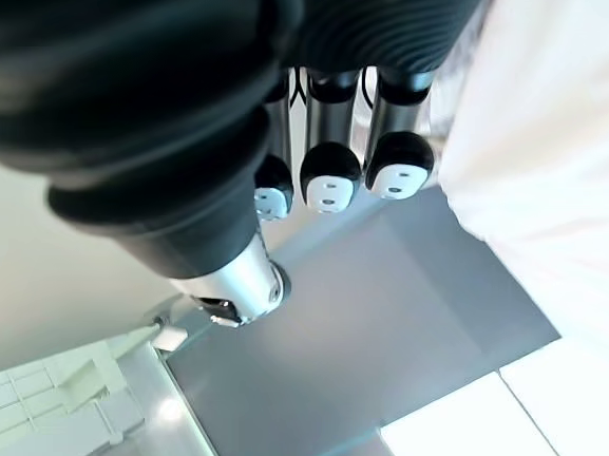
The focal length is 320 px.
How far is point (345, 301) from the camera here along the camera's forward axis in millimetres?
1419

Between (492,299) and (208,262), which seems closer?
(208,262)

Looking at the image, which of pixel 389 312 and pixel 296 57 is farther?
pixel 389 312

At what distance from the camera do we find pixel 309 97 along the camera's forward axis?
12.6 centimetres

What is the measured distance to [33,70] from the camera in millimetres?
45

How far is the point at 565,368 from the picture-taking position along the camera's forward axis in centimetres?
120.9

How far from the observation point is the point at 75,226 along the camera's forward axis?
0.065 m

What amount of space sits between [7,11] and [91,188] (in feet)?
0.098

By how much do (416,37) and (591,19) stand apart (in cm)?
29.2

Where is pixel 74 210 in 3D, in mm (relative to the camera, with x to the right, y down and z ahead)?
(-46, -3, 64)

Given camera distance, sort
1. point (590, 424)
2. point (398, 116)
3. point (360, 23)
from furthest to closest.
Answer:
point (590, 424), point (398, 116), point (360, 23)

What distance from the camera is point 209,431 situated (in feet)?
5.087

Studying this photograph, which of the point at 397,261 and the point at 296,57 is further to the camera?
the point at 397,261

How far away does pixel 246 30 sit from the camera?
0.055 m

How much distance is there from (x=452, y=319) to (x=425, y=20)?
143.7 cm

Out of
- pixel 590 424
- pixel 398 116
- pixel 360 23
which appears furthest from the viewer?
pixel 590 424

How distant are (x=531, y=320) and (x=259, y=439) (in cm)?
131.8

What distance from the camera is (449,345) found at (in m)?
1.310

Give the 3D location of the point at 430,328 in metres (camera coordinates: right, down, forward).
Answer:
(0.532, 0.428, 1.331)

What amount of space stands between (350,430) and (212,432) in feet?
2.290

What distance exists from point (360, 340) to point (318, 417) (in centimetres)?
41.7

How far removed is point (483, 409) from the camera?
1275mm

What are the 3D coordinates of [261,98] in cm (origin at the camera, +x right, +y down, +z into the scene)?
(-0.9, -2.6, 6.7)
